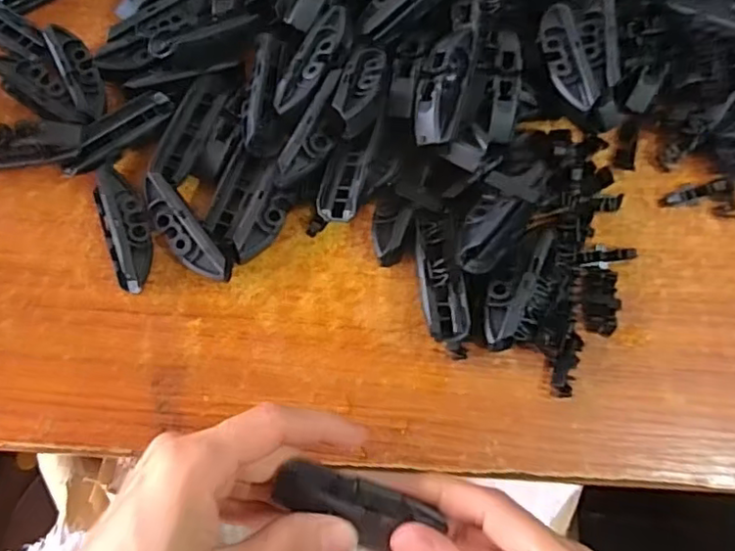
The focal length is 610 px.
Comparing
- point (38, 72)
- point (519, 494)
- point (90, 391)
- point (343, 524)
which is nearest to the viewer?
point (343, 524)

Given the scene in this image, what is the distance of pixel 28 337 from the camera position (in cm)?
28.9

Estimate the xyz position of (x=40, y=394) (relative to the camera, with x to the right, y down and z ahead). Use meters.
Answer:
(-0.163, 0.060, 0.283)

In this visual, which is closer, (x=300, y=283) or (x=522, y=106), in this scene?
(x=300, y=283)

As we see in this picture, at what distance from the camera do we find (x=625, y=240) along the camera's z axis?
374 mm

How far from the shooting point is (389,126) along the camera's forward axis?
1.107 ft

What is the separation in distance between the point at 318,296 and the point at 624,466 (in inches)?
6.68

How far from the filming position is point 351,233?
1.130ft

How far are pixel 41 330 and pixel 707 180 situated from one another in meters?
0.381

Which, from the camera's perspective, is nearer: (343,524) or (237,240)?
(343,524)

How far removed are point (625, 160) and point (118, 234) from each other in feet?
0.966

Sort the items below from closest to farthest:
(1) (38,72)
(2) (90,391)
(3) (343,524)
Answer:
(3) (343,524), (2) (90,391), (1) (38,72)

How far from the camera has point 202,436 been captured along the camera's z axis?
22.1cm

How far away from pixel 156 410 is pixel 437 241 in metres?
0.168

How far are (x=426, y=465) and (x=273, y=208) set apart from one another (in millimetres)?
149

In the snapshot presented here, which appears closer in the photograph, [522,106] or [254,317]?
[254,317]

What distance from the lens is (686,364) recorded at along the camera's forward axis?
0.354 m

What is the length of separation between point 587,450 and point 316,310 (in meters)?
0.149

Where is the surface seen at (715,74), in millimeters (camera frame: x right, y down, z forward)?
(196, -118, 386)

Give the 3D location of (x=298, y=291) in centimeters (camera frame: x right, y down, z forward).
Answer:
(-3.9, 0.8, 32.6)

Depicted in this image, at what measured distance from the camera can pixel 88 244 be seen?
1.022 feet

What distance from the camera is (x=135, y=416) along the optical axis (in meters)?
0.289

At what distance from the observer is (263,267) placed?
1.077 ft
